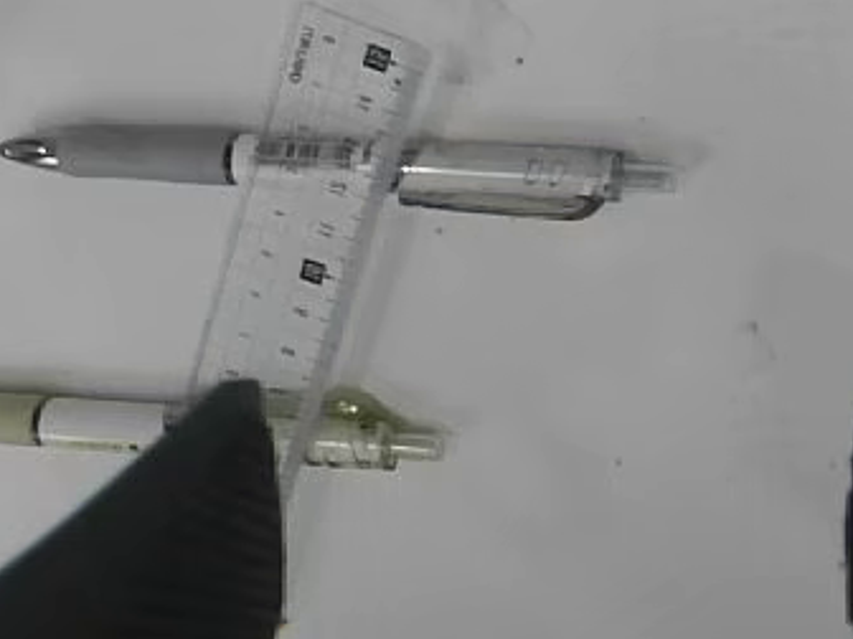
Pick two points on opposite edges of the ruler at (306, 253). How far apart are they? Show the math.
Actual size ~ 2.9 cm
Edge pixels: (234, 230), (359, 270)
Apparent size = sqrt((359 - 234)**2 + (270 - 230)**2) = 131 px
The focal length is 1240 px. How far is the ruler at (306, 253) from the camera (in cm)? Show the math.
Distance from the camera = focal length * actual size / apparent size = 1240 * 2.9 / 131 = 27.5 cm
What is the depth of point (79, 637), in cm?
7.7
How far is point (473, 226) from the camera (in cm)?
27.3
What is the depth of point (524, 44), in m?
0.261
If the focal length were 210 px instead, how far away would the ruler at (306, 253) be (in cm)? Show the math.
Distance from the camera = focal length * actual size / apparent size = 210 * 2.9 / 131 = 4.6 cm
